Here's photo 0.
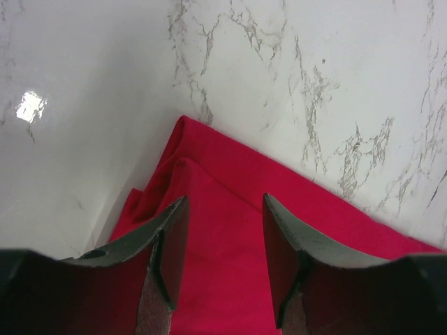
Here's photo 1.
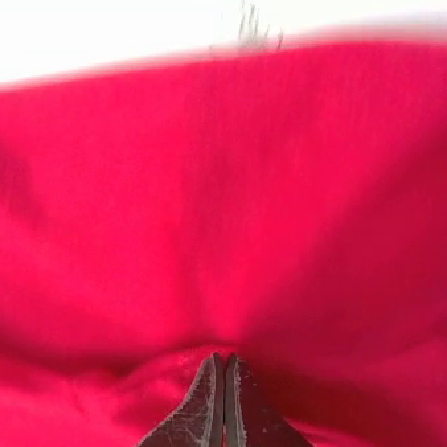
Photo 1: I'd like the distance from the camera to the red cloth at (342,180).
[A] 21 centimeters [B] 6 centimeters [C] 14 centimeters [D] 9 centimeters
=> C
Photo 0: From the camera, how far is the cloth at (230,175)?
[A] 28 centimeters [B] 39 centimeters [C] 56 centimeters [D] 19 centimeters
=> D
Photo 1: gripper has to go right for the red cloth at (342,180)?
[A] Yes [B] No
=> A
